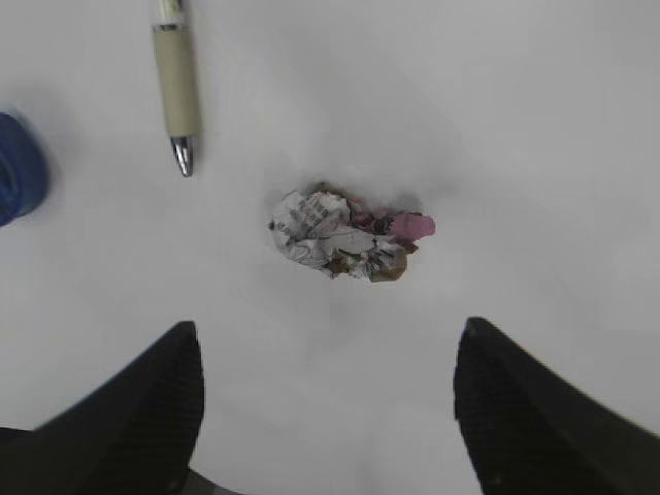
1. To get my fingers lined up with the crumpled paper ball located at column 347, row 234, which way and how far do I move sideways?
9 millimetres right, roughly.
2. To get my fingers lined up with the beige pen located at column 173, row 89, which way and how far do I move sideways?
54 millimetres left, roughly.
3. If the hand keeps moving straight where it points, how far until the fingertips are level with the crumpled paper ball located at column 347, row 234?
75 millimetres more.
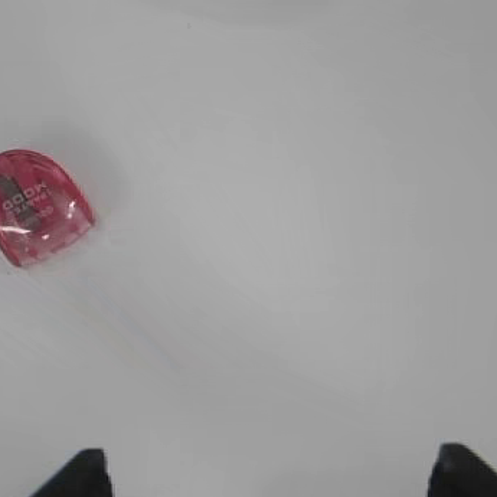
4. To get my fingers lined up with the red sharpener located at column 32, row 209, which way and how far do I move sideways?
87 millimetres left, roughly.
5. If the hand keeps moving straight where it points, how far until the fingertips are level with the red sharpener located at column 32, row 209?
167 millimetres more.
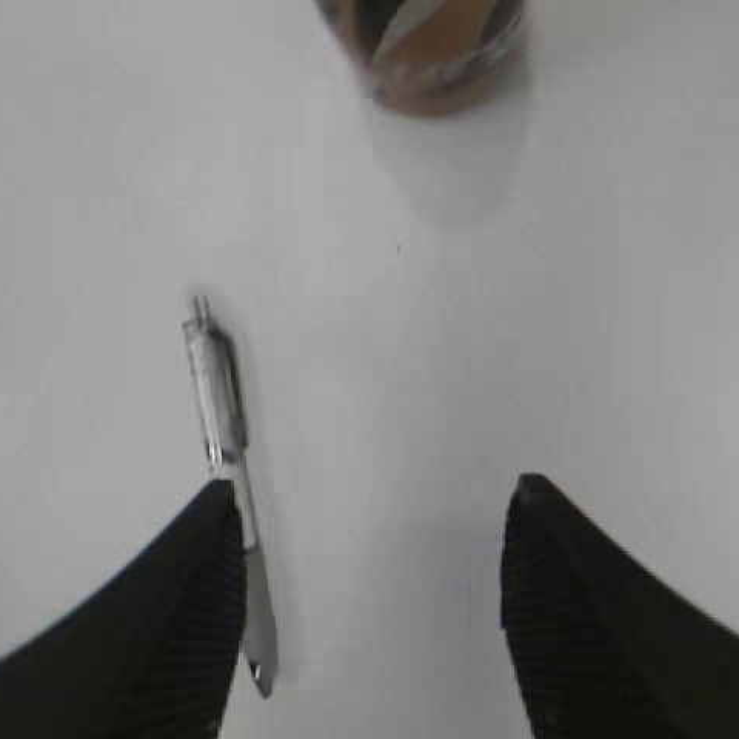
6. To get my fingers lined up with the pen located at column 227, row 464, which way and how far do I move sideways?
49 millimetres left, roughly.
7. If the hand keeps moving straight where it points, how far until the fingertips are level with the pen located at column 227, row 464?
132 millimetres more.
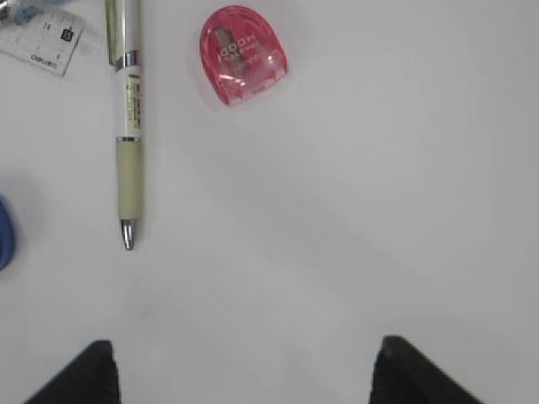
8. To get my fingers lined up with the pink sharpener located at column 243, row 53, which way and how far do I move sideways?
4 millimetres right, roughly.
9. If the hand keeps moving straight where it points, how far until the fingertips are level with the pink sharpener located at column 243, row 53?
177 millimetres more.
